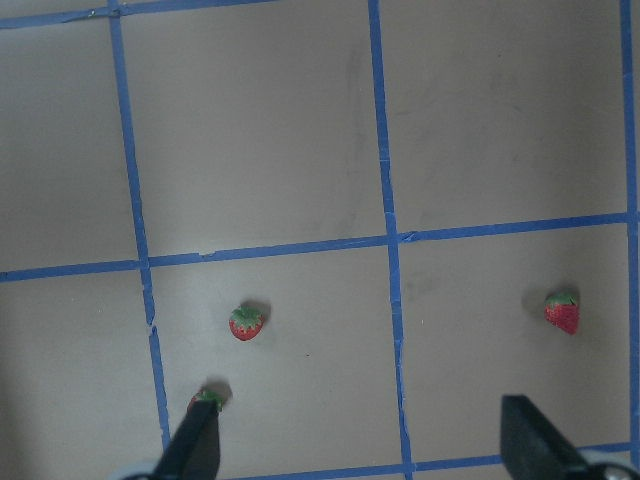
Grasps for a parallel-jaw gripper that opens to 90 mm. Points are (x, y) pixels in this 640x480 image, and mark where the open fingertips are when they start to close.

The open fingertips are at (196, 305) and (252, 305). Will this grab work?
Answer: No

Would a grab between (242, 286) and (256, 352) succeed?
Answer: Yes

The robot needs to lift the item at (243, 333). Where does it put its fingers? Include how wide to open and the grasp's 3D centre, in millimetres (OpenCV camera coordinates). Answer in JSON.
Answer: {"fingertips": [[223, 306], [270, 332]], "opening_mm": 52, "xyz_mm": [-73, 76, 453]}

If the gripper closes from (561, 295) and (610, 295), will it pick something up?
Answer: No

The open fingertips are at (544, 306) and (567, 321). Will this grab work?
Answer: No

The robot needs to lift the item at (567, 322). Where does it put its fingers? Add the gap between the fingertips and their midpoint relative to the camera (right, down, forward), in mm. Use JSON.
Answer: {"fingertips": [[530, 312], [580, 311]], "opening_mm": 49, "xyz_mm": [230, 69, 455]}

